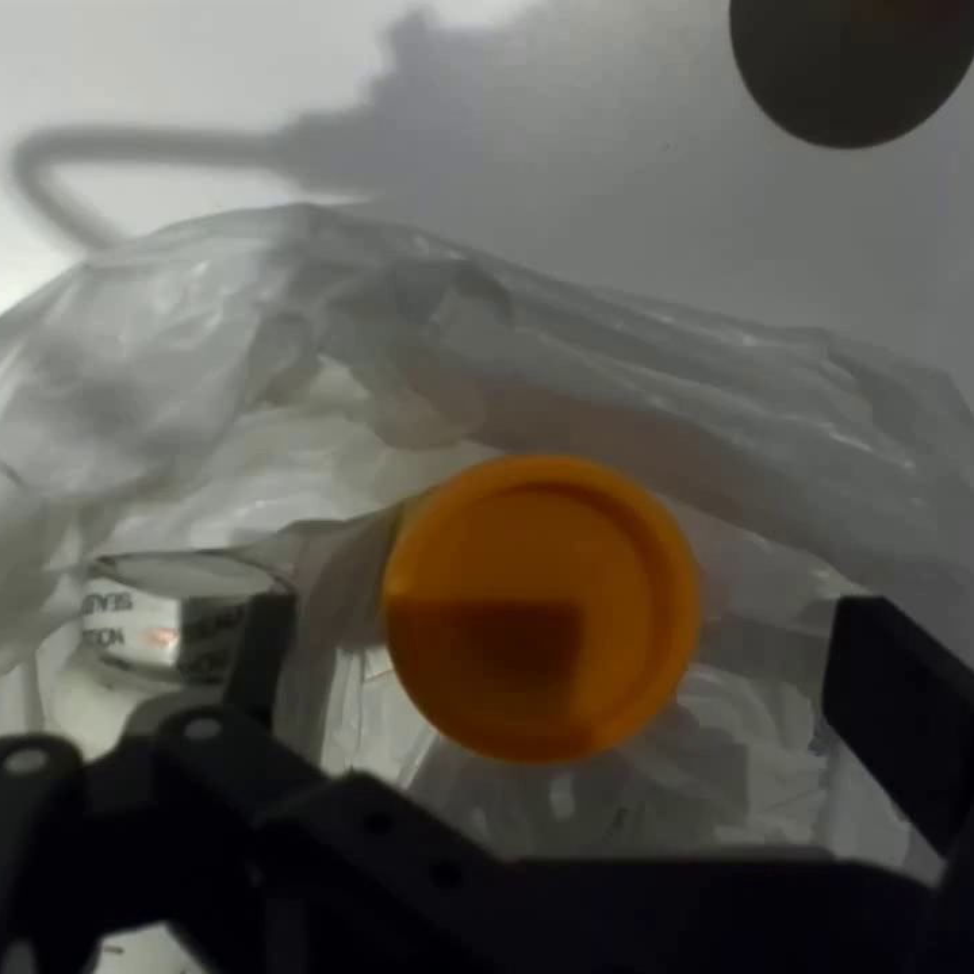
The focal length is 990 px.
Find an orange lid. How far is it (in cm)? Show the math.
Location: (544, 609)
Edge pixels: (380, 610), (700, 610)
Size in the image = 700 - 380 = 320 px
Physical size ~ 5.1 cm
Depth = focal length * physical size / size in the image = 990 * 5.1 / 320 = 15.8 cm
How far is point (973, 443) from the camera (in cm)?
17.3
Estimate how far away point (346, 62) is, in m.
0.190
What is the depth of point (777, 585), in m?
0.162
